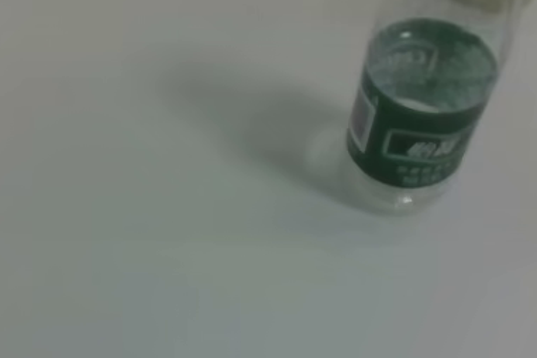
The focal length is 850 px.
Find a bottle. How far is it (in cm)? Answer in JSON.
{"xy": [440, 44], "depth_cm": 32.1}
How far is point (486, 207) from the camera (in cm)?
40.9
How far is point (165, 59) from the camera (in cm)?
45.8
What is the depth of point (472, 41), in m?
0.320
